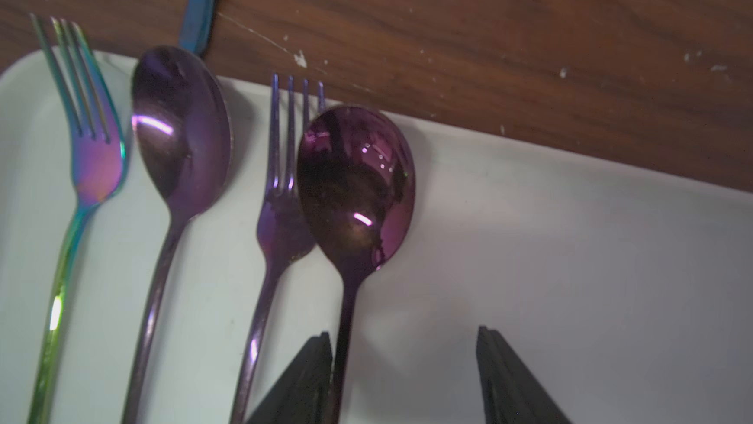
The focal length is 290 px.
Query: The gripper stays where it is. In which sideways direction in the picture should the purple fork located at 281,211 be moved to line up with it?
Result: right
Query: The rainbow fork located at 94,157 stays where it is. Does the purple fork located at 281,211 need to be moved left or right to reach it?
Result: left
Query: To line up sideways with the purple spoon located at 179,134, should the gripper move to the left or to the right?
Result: left
